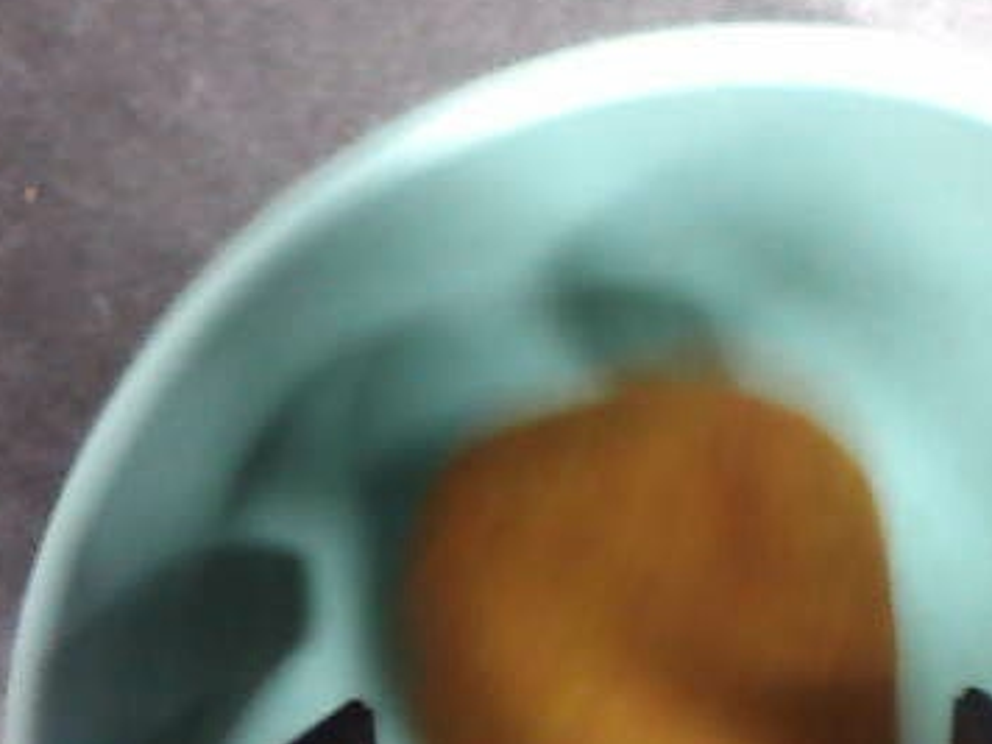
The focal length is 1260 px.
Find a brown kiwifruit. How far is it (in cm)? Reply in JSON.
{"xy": [656, 695], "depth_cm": 10.4}
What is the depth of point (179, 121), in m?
0.149
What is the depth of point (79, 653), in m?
0.104
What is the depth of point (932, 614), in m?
0.155
